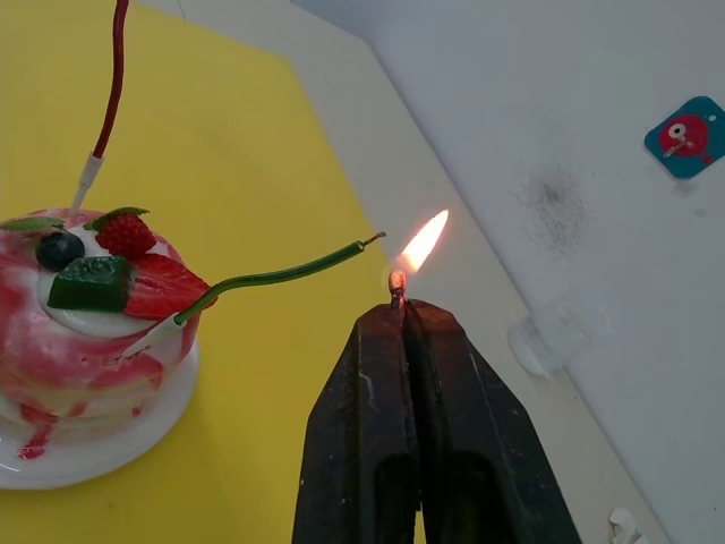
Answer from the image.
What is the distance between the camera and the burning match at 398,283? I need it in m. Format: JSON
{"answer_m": 0.105}
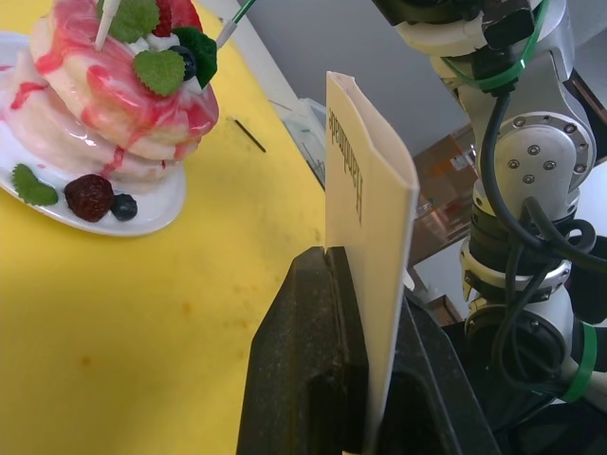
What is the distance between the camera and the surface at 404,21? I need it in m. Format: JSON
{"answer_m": 0.162}
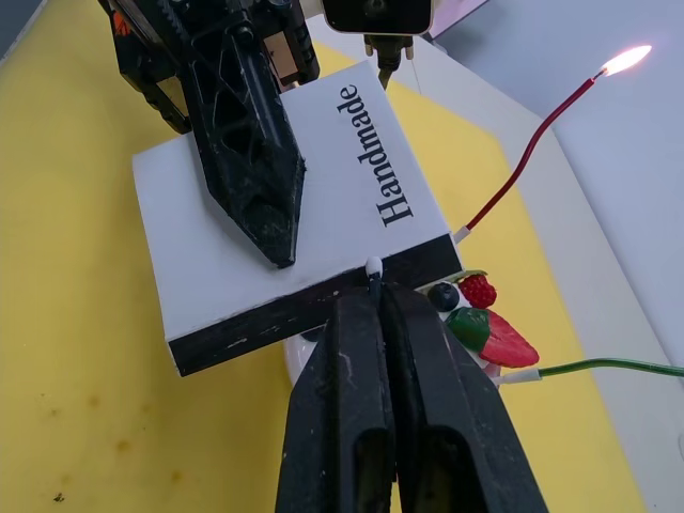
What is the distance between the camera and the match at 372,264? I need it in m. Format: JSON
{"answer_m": 0.113}
